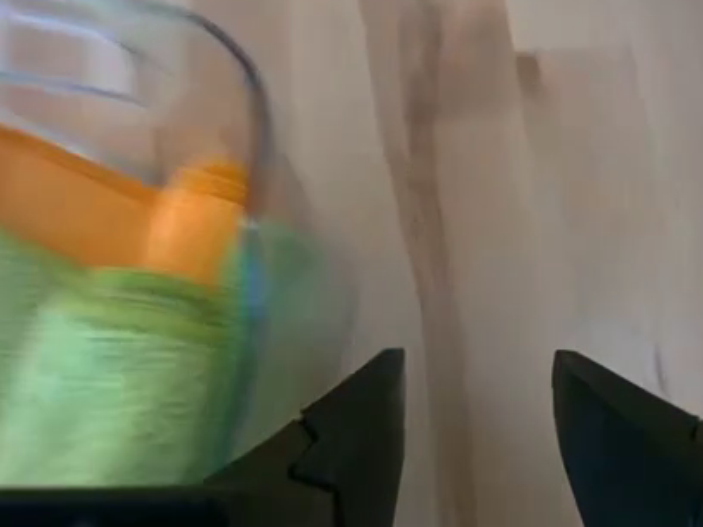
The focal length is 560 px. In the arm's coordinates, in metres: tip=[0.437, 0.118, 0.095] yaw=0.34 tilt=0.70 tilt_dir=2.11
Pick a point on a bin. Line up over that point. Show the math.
Bin: pixel (200, 116)
Going straight down, the gripper lands at: (500, 411)
Gap right in the picture ≈ -0.113 m
Gap up in the picture ≈ 0.115 m
Picture right, in the arm's axes = (cos(yaw), sin(yaw)) = (cos(0.34), sin(0.34)) = (0.943, 0.333)
Picture up, in the arm's axes = (-sin(yaw), cos(yaw)) = (-0.333, 0.943)
Move = gap right × picture right + gap up × picture up = -0.113 × (0.943, 0.333) + 0.115 × (-0.333, 0.943) = (-0.145, 0.071) m
Target = tip + move = (0.437, 0.118) + (-0.145, 0.071) = (0.292, 0.189) m
Length of the move = √((-0.145)² + 0.071²) = 0.161 m
Already lined up (within 0.02 m)? 0.161 ≥ 0.02, so no
